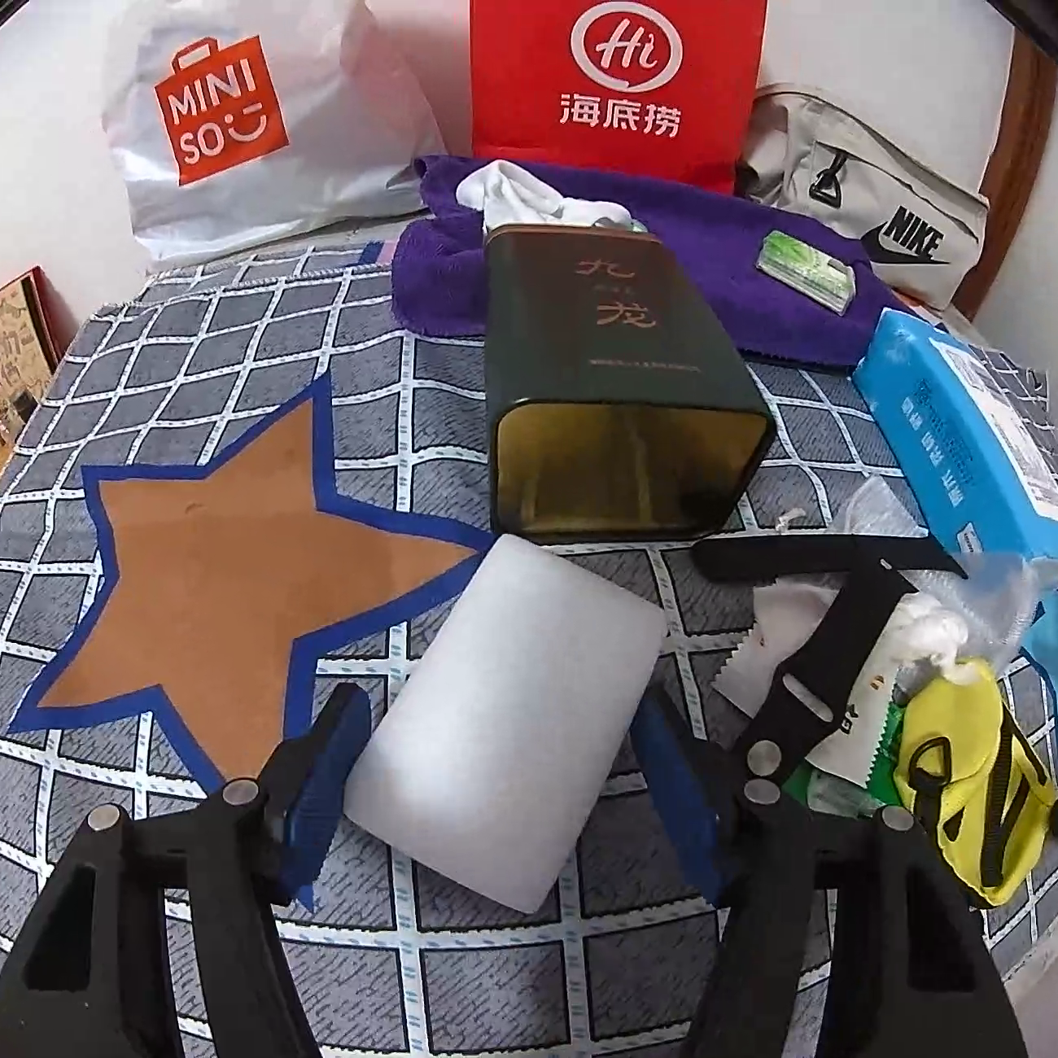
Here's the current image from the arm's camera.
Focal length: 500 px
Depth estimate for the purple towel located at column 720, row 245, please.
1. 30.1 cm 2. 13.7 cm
1.
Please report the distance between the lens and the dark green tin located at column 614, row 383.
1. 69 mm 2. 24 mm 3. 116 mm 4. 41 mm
3.
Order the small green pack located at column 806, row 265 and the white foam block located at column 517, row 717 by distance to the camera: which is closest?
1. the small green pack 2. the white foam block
2.
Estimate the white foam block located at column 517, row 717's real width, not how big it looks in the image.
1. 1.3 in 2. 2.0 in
2.
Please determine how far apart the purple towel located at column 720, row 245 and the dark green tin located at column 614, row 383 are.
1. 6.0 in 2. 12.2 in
2.
